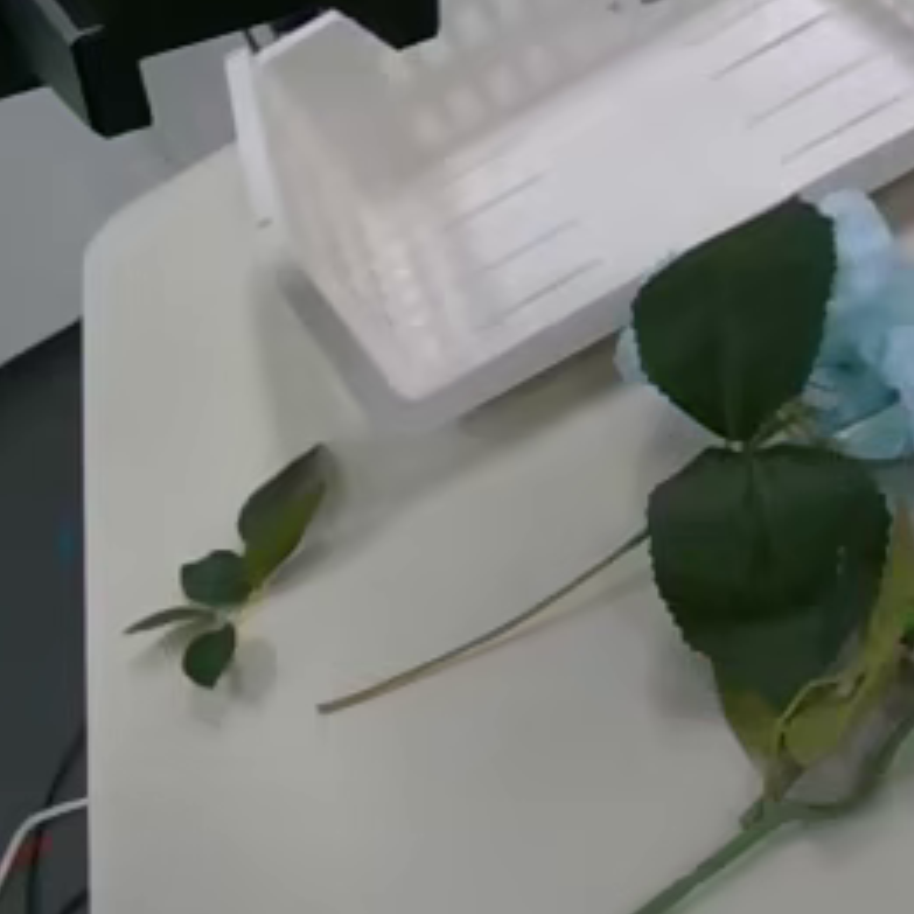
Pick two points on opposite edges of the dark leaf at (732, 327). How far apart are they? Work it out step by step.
Actual span ≈ 7.6 cm
Endpoints: (667, 393), (831, 229)
Span in pixels = √((831 − 667)² + (393 − 229)²) = 232 px
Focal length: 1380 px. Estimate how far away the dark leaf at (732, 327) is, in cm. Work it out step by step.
Distance = focal length × actual span ÷ span in pixels = 1380 × 7.6 ÷ 232 = 45.2 cm
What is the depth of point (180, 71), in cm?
234.2
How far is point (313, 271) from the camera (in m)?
0.624
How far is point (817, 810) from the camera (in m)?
0.462
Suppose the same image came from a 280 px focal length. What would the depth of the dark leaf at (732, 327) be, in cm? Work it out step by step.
Distance = focal length × actual span ÷ span in pixels = 280 × 7.6 ÷ 232 = 9.2 cm
